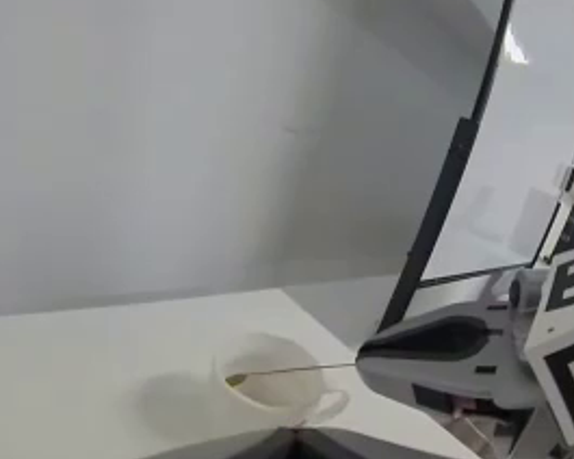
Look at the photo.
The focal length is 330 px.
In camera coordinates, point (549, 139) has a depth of 83.3 cm.
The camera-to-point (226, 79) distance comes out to 55.4 cm.
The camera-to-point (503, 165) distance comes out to 65.9 cm.
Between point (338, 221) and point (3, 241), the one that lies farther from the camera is point (338, 221).
